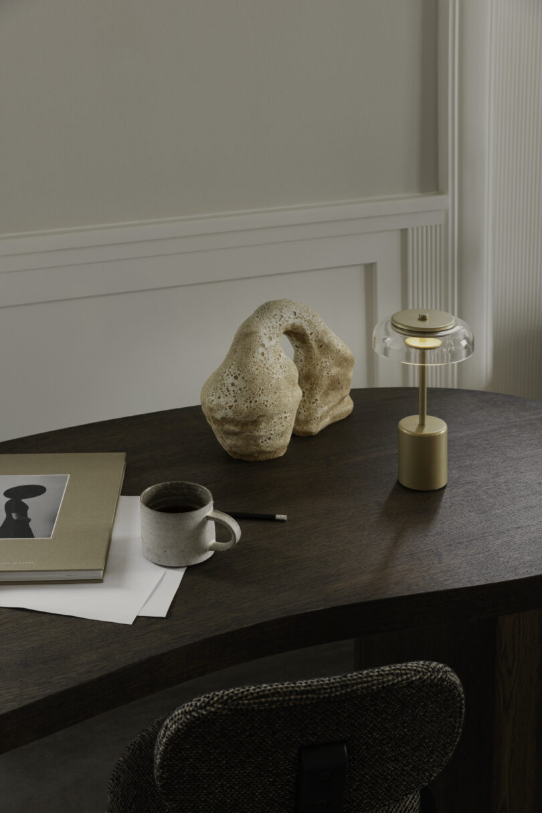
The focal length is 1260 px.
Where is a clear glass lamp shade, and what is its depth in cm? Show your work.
Position in the image: (423, 338)
Opposite edges: (373, 335), (474, 341)
Apparent size = √((474 − 373)² + (341 − 335)²) = 101 px
Physical size ≈ 13.7 cm
Distance from the camera = focal length × physical size / apparent size = 1260 × 13.7 / 101 = 170.9 cm
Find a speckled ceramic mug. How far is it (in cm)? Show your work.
Position in the image: (182, 524)
Opposite edges: (140, 507), (235, 544)
Apparent size = √((235 − 140)² + (544 − 507)²) = 102 px
Physical size ≈ 13.2 cm
Distance from the camera = focal length × physical size / apparent size = 1260 × 13.2 / 102 = 163.1 cm
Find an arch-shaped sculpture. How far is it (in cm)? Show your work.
Position in the image: (278, 382)
Opposite edges: (224, 447), (325, 323)
Apparent size = √((325 − 224)² + (447 − 323)²) = 160 px
Physical size ≈ 23.7 cm
Distance from the camera = focal length × physical size / apparent size = 1260 × 23.7 / 160 = 186.6 cm
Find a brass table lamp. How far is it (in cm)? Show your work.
Position in the image: (423, 352)
Opposite edges: (423, 308), (423, 490)
Apparent size = 490 − 308 = 182 px
Physical size ≈ 25.1 cm
Distance from the camera = focal length × physical size / apparent size = 1260 × 25.1 / 182 = 173.8 cm
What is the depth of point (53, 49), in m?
2.20
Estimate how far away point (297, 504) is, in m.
1.77
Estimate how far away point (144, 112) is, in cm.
229.9
